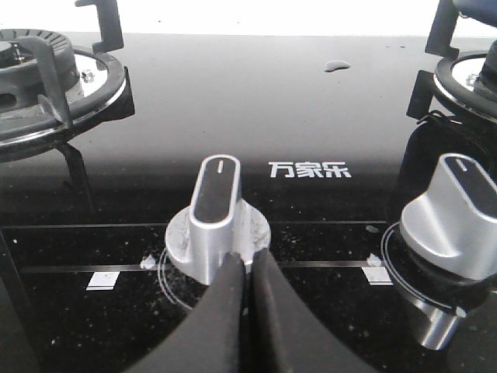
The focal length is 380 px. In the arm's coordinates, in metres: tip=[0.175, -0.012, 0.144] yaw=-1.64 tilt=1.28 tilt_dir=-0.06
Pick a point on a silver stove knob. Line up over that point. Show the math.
Silver stove knob: at (216, 214)
Going straight down, the gripper lands at: (246, 353)
Error right in the image ~ -0.011 m
Error up in the image ~ 0.023 m
Image right, in the arm's axes = (cos(yaw), sin(yaw)) = (cos(-1.64), sin(-1.64)) = (-0.069, -0.998)
Image up, in the arm's axes = (-sin(yaw), cos(yaw)) = (0.998, -0.069)
Move = error right * image right + error up * image up = -0.011 * (-0.069, -0.998) + 0.023 * (0.998, -0.069) = (0.024, 0.009) m
Target = tip + move = (0.175, -0.012) + (0.024, 0.009) = (0.199, -0.003) m
Distance to move = sqrt(0.024**2 + 0.009**2) = 0.026 m
Lined up before the move (within 0.02 m)? 0.026 >= 0.02, so no
